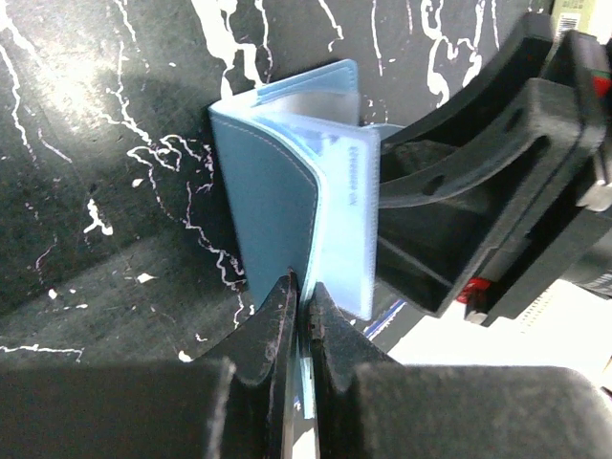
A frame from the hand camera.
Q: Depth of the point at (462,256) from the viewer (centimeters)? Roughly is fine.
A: 16 cm
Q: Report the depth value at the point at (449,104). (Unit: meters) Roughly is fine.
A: 0.17 m
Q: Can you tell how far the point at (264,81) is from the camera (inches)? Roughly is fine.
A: 7 in
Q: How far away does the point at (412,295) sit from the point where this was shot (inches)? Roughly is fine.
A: 7 in
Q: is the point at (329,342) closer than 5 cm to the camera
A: no
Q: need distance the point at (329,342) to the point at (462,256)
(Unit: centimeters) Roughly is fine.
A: 9 cm
